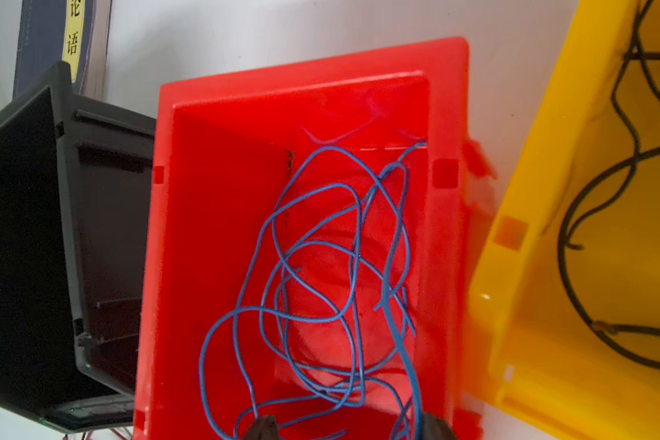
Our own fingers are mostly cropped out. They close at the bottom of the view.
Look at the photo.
1. The gripper needs to line up with the red bin at (199, 212); what side-to-side move does that take?
6.3 centimetres to the left.
2. The red bin at (199, 212): still ahead of the fingertips after they advance 20 centimetres in the direction they face? True or false?
False.
3. Self-check: in my camera frame, up or down to aim at the red bin at (199, 212)?
Up.
